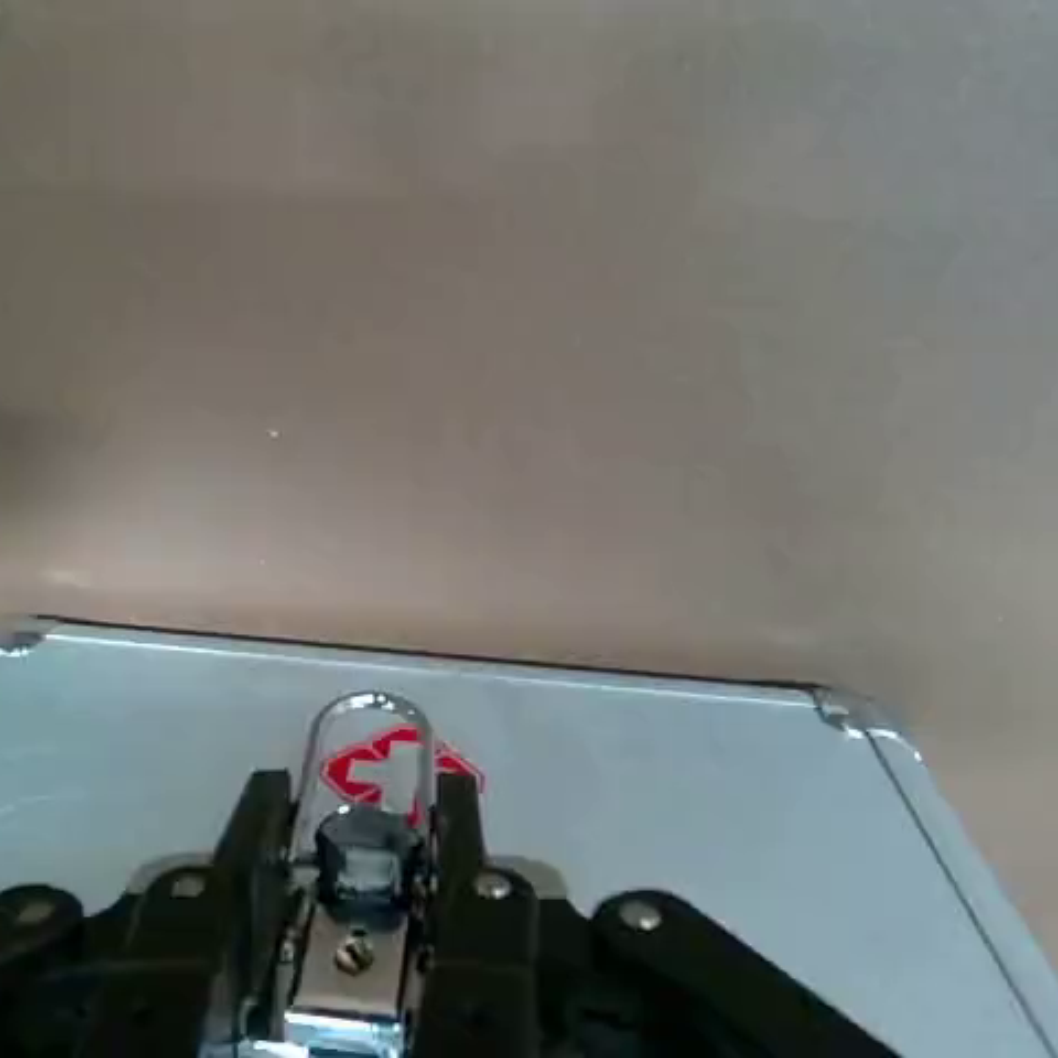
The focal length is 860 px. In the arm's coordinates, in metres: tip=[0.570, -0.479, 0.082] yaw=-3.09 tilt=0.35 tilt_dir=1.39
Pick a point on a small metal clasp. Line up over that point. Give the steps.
Small metal clasp: pixel (362, 737)
Going straight down, the gripper lands at: (370, 800)
Offset right in the picture ≈ -0.006 m
Offset up in the picture ≈ -0.008 m (measured parallel to the ground, though from here the point appears above the landing spot)
Picture right, in the arm's axes = (cos(yaw), sin(yaw)) = (cos(-3.09), sin(-3.09)) = (-0.999, -0.052)
Picture up, in the arm's axes = (-sin(yaw), cos(yaw)) = (0.052, -0.999)
Move = offset right × picture right + offset up × picture up = -0.006 × (-0.999, -0.052) + (-0.008) × (0.052, -0.999) = (0.006, 0.008) m
Goal = tip + move = (0.570, -0.479) + (0.006, 0.008) = (0.576, -0.471) m
Length of the move = √(0.006² + 0.008²) = 0.010 m
Lined up before moving (within 0.02 m)? 0.010 < 0.02, so yes
